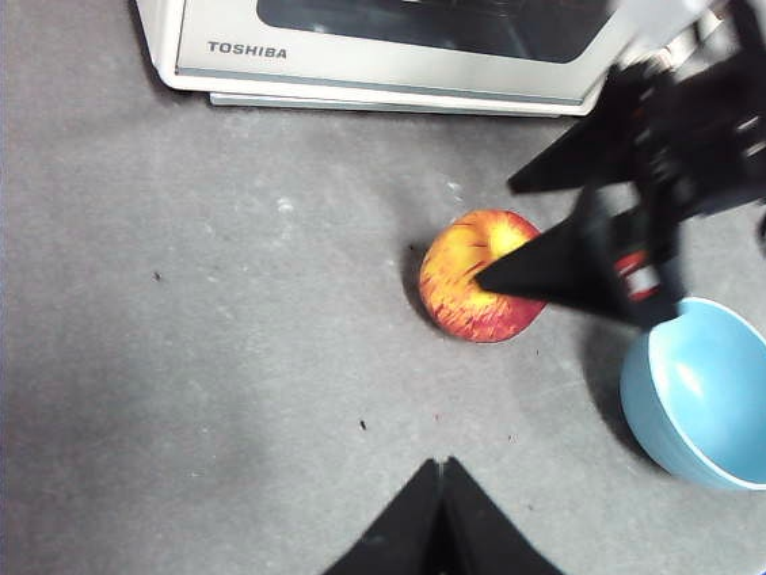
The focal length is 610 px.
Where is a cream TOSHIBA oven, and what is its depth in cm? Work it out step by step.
Pixel: (393, 56)
Endpoints: (149, 58), (616, 58)
Apparent size = 616 − 149 = 467 px
True size ≈ 30.7 cm
Depth = focal length × true size ÷ apparent size = 610 × 30.7 ÷ 467 = 40.1 cm
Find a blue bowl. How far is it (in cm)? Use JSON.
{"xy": [713, 393], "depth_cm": 43.0}
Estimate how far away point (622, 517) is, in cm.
36.8
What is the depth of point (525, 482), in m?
0.349
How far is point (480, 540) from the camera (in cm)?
8.6
